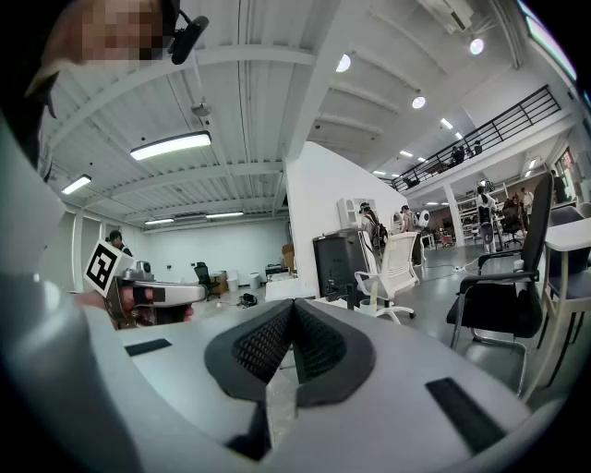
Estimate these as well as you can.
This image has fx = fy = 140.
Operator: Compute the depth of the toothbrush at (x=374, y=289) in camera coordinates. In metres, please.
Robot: That's 0.590 m.
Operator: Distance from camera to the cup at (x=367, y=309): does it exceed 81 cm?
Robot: No
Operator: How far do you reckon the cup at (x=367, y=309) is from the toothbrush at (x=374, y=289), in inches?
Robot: I'd say 3.8 in.
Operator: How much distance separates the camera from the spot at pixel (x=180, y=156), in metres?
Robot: 1.757 m, roughly.
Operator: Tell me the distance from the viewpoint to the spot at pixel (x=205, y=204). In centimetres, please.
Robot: About 375.7 cm.
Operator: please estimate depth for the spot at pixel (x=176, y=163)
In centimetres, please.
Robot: Estimated at 186.9 cm.
